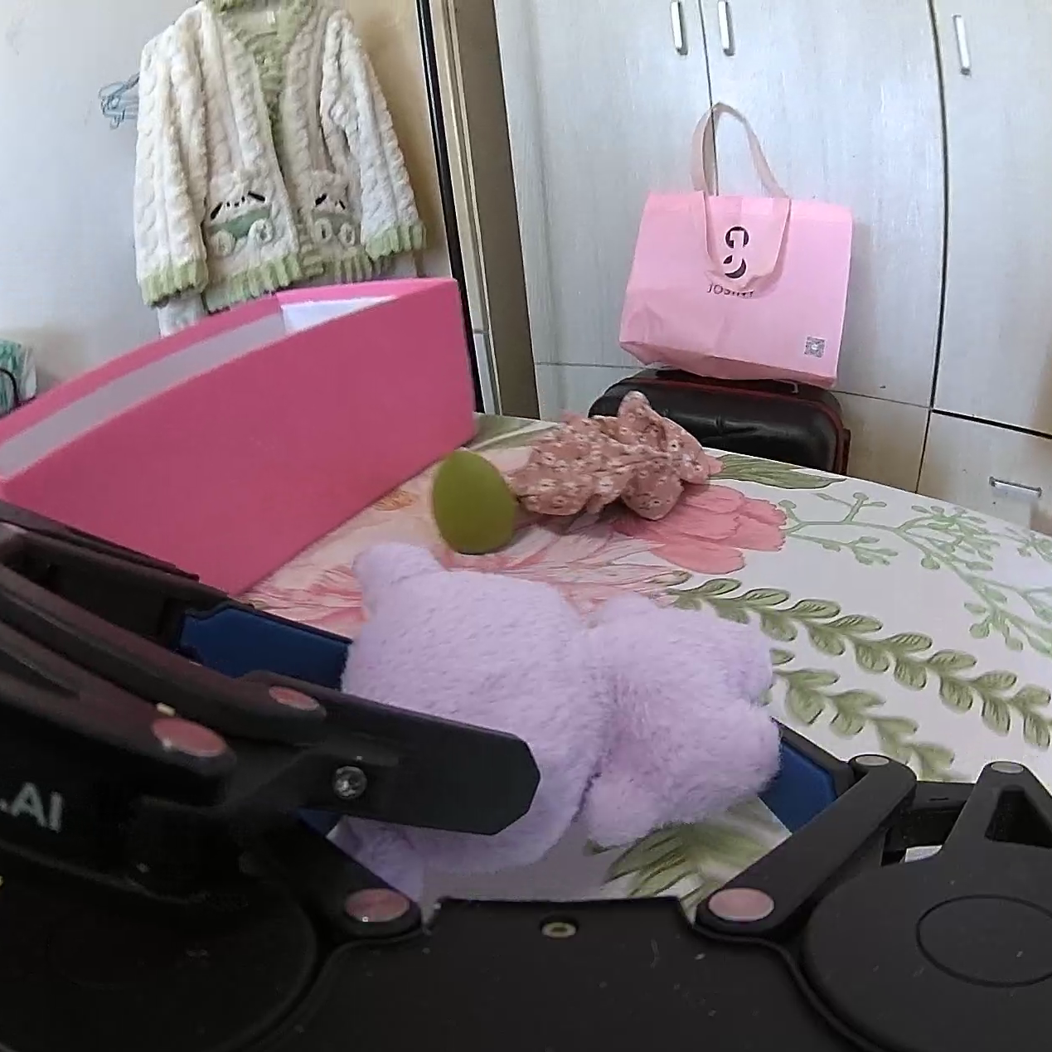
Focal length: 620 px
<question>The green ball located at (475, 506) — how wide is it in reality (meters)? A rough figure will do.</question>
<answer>About 0.04 m across.</answer>
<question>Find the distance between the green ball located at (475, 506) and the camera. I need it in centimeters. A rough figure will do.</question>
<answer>Looks like 28 cm.</answer>
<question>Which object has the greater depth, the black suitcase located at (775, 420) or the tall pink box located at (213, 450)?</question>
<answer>I'd go with the black suitcase.</answer>
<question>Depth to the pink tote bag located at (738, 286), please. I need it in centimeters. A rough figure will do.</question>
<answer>74 cm from the camera.</answer>
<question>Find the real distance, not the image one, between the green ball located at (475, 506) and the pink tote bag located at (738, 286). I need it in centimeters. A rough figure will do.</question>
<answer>It's about 66 cm.</answer>
